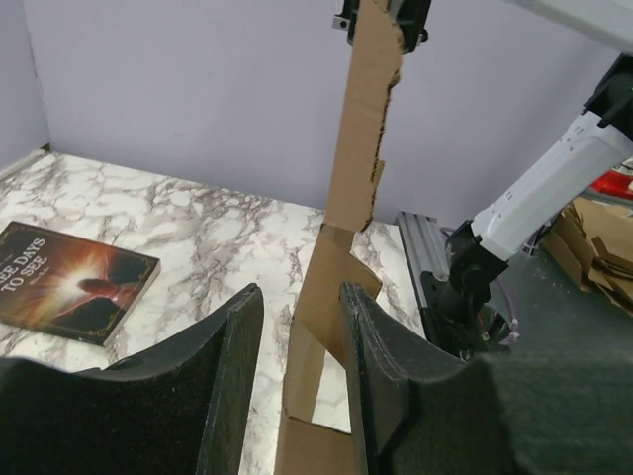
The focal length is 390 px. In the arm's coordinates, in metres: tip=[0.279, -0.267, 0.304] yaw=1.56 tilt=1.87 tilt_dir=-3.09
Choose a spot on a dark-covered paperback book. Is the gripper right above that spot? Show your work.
Dark-covered paperback book: at (73, 287)
Spot straight below the gripper: below the picture
Offset right in the picture: about -0.249 m
Offset up in the picture: about 0.259 m
Picture right, in the arm's axes = (cos(yaw), sin(yaw)) = (cos(1.56), sin(1.56)) = (0.011, 1.000)
Picture up, in the arm's axes = (-sin(yaw), cos(yaw)) = (-1.000, 0.011)
Move = offset right * picture right + offset up * picture up = -0.249 * (0.011, 1.000) + 0.259 * (-1.000, 0.011) = (-0.262, -0.246) m
New position = tip + move = (0.279, -0.267) + (-0.262, -0.246) = (0.017, -0.513) m
Distance to move = sqrt((-0.262)^2 + (-0.246)^2) = 0.359 m
Lined up (within 0.02 m)? 0.359 >= 0.02, so no
